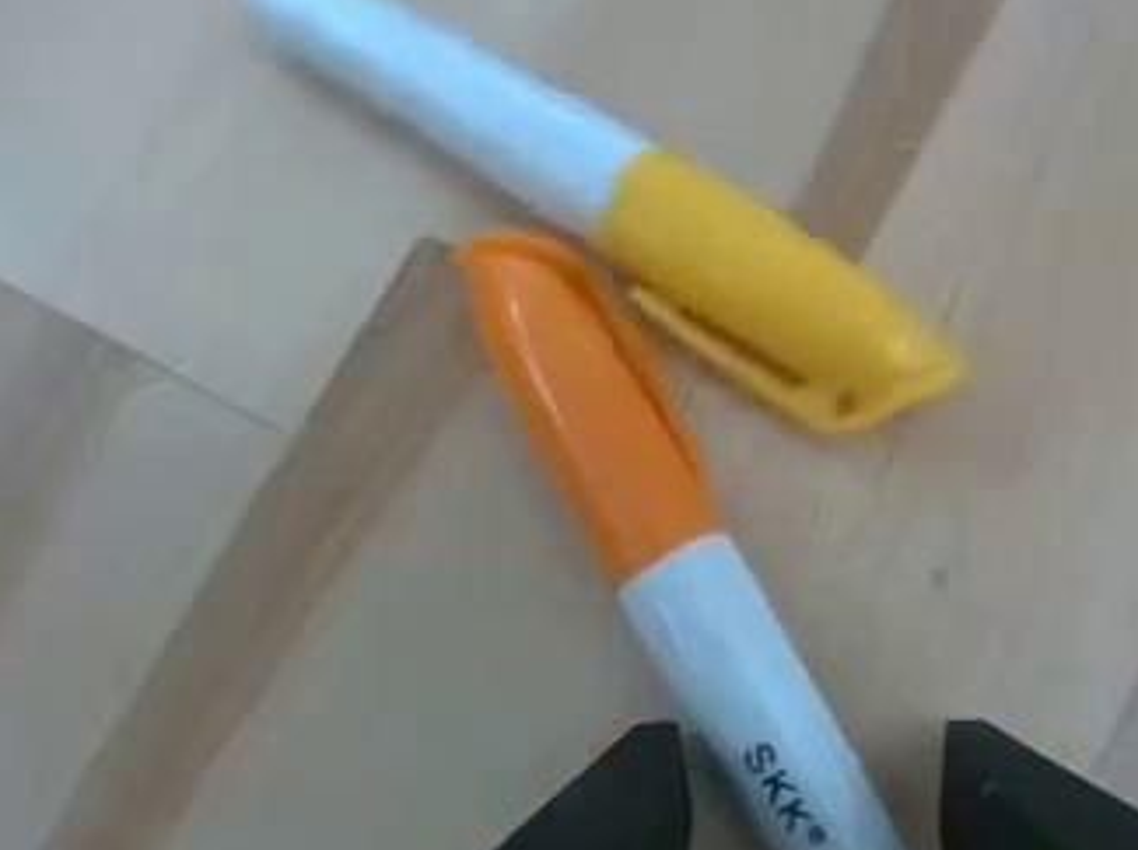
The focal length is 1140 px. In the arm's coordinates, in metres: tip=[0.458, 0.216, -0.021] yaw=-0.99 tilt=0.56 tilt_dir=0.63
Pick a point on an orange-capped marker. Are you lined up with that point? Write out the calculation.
Orange-capped marker: pixel (698, 645)
Going straight down, the gripper lands at: (810, 757)
Error right in the picture ≈ -0.010 m
Error up in the picture ≈ 0.009 m
Picture right, in the arm's axes = (cos(yaw), sin(yaw)) = (cos(-0.99), sin(-0.99)) = (0.549, -0.836)
Picture up, in the arm's axes = (-sin(yaw), cos(yaw)) = (0.836, 0.549)
Move = error right · picture right + error up · picture up = -0.010 · (0.549, -0.836) + 0.009 · (0.836, 0.549) = (0.002, 0.013) m
Goal = tip + move = (0.458, 0.216) + (0.002, 0.013) = (0.460, 0.229) m
Length of the move = √(0.002² + 0.013²) = 0.013 m
Lined up (within 0.02 m)? 0.013 < 0.02, so yes
